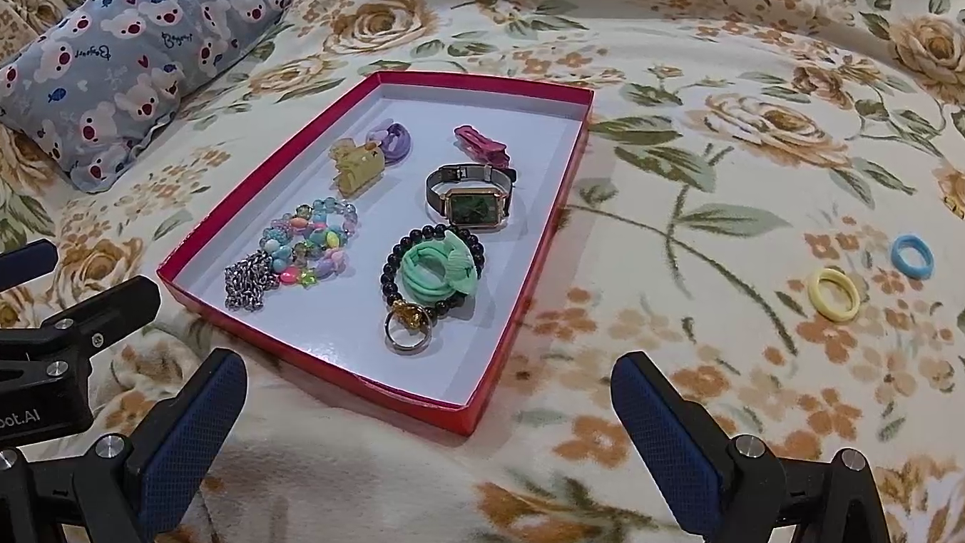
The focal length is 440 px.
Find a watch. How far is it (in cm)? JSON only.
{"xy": [473, 207], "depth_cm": 26.3}
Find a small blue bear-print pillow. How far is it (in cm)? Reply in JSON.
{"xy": [105, 78], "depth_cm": 48.3}
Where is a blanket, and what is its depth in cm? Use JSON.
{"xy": [767, 8], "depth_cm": 38.8}
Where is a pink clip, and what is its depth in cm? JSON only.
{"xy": [489, 153], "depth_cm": 30.9}
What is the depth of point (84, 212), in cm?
43.4
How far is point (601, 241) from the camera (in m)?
0.24
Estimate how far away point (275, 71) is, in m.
0.65
